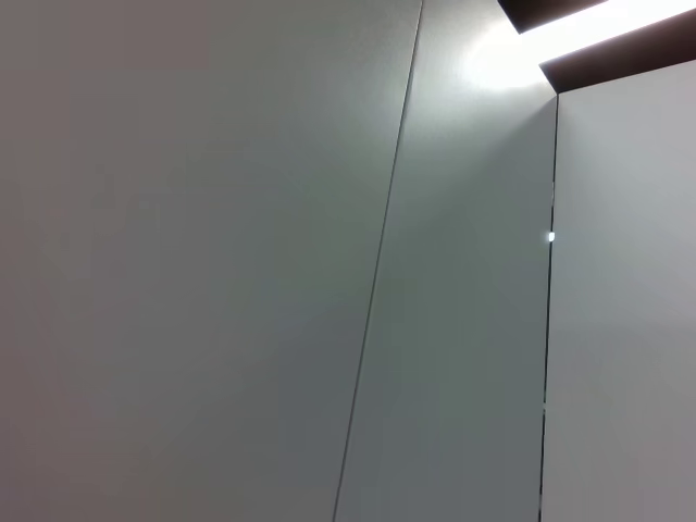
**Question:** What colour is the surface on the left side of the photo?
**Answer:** Grey

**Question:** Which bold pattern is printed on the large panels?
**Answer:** The panels have no printed pattern; they are plain.

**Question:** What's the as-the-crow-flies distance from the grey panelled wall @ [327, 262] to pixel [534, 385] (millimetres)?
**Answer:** 478 millimeters

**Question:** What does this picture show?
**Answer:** It shows an upward view of smooth, plain panels meeting at a corner, with a glowing strip of light set against a dark area above.

